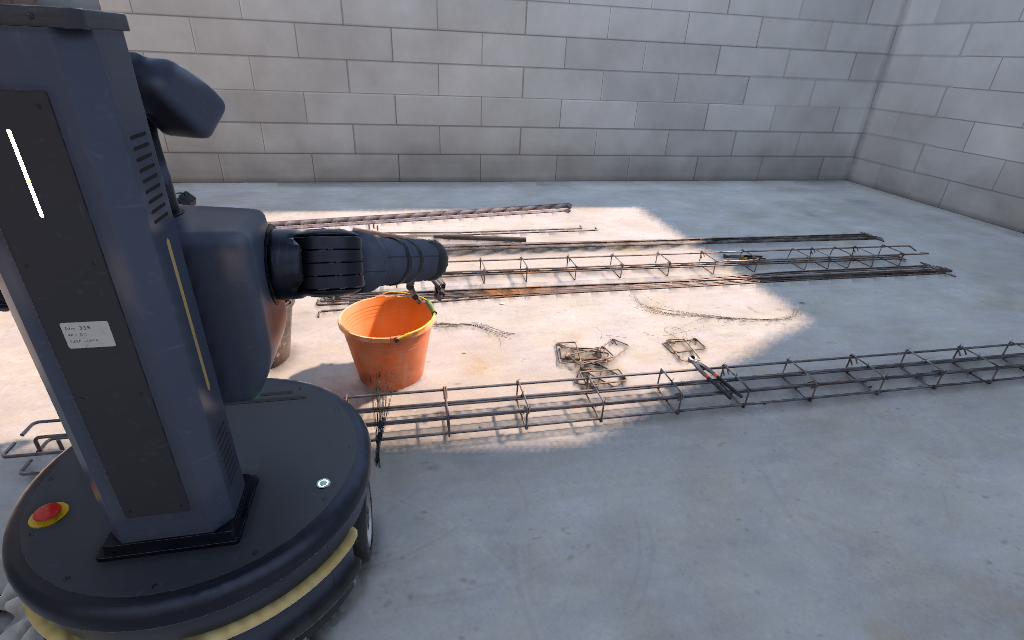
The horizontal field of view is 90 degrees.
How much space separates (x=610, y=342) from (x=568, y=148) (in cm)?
255.9

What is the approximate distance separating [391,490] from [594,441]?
52.9 cm

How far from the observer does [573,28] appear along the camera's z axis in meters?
3.59

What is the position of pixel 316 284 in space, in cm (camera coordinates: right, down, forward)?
(-29.6, -5.4, 77.9)

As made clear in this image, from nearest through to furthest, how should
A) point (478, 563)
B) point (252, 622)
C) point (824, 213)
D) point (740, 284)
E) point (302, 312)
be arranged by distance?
1. point (252, 622)
2. point (478, 563)
3. point (302, 312)
4. point (740, 284)
5. point (824, 213)

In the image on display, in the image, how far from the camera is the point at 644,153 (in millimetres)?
4109

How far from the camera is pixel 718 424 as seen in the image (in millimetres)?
1442

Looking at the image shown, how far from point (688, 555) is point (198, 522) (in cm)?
89.2

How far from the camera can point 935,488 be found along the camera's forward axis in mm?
1257

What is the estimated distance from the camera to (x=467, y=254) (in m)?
2.54

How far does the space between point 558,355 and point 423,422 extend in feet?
1.75

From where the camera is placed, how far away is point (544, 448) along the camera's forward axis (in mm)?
1325

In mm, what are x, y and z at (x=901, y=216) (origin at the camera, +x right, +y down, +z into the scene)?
(2693, -716, 3559)

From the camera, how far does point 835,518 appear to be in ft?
3.81

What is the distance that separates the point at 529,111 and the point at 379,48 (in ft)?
3.63

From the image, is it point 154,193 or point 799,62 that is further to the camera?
point 799,62

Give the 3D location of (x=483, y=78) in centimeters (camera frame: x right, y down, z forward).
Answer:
(-20.0, -169.7, 361.7)

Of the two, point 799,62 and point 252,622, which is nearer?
point 252,622

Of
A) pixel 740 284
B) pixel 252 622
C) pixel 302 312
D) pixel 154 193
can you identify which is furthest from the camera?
pixel 740 284

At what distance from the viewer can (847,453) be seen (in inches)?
53.44

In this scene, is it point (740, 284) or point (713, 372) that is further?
point (740, 284)

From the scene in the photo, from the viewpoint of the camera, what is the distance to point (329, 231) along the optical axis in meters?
0.79

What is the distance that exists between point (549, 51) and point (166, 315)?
3.63 meters
